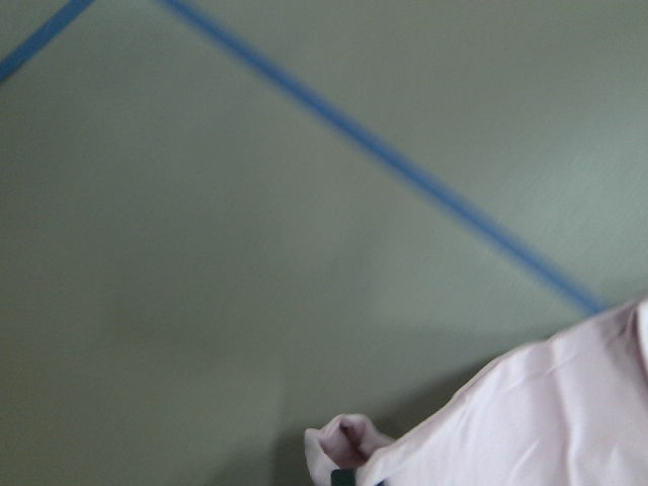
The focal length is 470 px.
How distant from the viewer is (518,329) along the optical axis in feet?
0.794

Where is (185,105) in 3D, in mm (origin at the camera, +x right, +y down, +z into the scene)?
(-74, -74, 250)

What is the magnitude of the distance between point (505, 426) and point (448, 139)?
0.500ft

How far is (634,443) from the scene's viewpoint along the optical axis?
23.6 cm

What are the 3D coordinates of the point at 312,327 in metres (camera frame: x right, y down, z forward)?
(-0.006, 0.040, 0.233)

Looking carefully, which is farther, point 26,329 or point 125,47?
point 125,47

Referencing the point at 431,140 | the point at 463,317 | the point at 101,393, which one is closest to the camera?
the point at 101,393

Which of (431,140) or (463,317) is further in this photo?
(431,140)

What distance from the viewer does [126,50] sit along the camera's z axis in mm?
254

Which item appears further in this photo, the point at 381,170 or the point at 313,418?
the point at 381,170

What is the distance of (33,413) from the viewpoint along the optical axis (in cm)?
21.5

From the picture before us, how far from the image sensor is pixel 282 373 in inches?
8.95

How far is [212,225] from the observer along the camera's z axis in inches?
9.37

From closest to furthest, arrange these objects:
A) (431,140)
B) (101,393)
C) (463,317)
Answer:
(101,393)
(463,317)
(431,140)

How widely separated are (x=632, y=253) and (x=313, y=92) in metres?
0.198

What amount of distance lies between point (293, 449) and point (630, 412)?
17.2cm

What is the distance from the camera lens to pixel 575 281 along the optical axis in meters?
0.252

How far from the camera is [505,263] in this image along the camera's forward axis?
24.7 cm

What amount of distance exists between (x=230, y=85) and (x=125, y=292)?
4.77 inches

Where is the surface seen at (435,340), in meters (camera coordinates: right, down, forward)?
(0.056, 0.048, 0.238)

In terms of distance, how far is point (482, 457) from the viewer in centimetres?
22.6

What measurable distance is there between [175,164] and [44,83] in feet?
0.272

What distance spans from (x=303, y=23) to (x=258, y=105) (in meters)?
0.058
